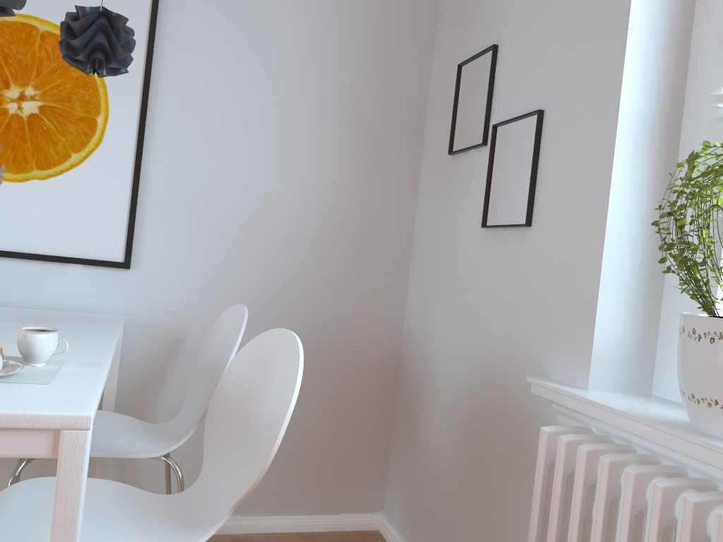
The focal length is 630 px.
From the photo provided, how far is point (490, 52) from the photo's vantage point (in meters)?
2.02

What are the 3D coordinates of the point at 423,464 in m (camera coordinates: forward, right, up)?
(2.19, 0.28, -0.70)

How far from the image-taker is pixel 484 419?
185 centimetres

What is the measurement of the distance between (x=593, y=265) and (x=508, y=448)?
58 cm

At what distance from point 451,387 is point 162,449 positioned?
92 cm

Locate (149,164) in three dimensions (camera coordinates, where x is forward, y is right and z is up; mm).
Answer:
(2183, -675, 346)

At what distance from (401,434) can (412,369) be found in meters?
0.26

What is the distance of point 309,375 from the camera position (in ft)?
7.81

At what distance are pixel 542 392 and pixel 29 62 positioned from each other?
1.87 meters

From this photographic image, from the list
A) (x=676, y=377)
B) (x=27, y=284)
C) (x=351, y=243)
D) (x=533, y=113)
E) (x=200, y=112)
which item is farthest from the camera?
(x=351, y=243)

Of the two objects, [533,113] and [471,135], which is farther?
[471,135]

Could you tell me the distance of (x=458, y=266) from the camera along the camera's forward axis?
210cm

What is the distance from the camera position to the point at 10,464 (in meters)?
2.09

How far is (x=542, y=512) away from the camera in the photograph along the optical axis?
53.5 inches

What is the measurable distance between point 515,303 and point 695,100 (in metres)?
0.67

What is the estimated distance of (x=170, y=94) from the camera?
2194 mm

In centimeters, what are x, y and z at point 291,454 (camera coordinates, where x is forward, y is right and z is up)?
(237, -19, -72)

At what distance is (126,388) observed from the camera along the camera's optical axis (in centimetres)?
219

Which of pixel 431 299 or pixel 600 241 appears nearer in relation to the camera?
pixel 600 241

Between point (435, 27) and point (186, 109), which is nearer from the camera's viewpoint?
point (186, 109)

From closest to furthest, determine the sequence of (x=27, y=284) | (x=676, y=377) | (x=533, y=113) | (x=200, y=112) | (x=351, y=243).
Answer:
1. (x=676, y=377)
2. (x=533, y=113)
3. (x=27, y=284)
4. (x=200, y=112)
5. (x=351, y=243)

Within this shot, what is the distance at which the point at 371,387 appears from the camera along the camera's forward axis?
96.8 inches

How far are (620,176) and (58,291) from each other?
1758mm
